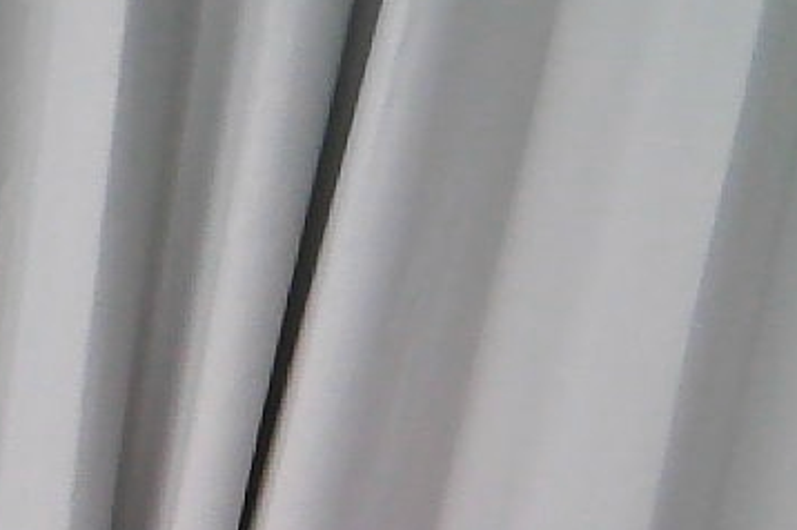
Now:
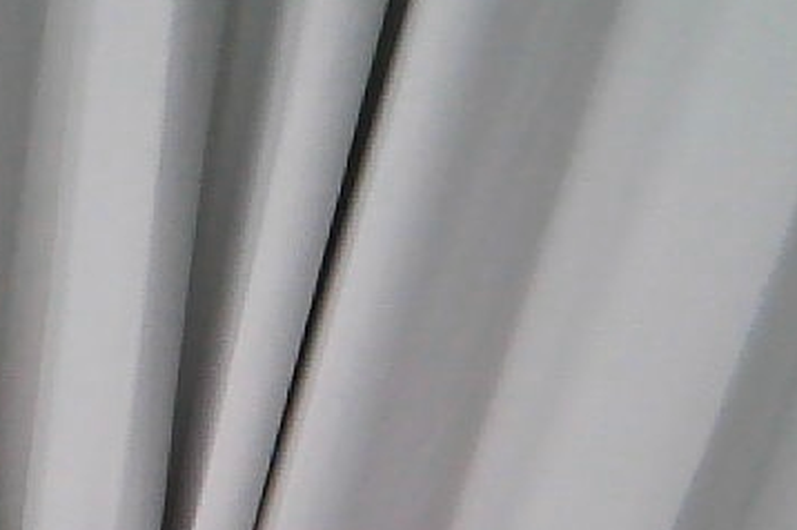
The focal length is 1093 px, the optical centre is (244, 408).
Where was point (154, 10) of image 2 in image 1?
[69, 348]
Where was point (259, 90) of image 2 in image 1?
[166, 412]
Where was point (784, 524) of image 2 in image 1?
out of view
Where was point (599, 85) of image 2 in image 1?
[470, 403]
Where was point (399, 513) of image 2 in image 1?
out of view
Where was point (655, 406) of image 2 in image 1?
out of view
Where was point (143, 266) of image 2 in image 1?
out of view
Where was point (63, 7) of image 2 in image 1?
out of view
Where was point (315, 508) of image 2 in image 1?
out of view
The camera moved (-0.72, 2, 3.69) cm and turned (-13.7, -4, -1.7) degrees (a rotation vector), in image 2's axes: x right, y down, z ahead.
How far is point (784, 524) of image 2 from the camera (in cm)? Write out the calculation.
In image 1: out of view, so can't triangulate
Estimated depth ~ 66.9 cm
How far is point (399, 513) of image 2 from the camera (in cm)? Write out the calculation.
In image 1: out of view, so can't triangulate
Estimated depth ~ 68.3 cm
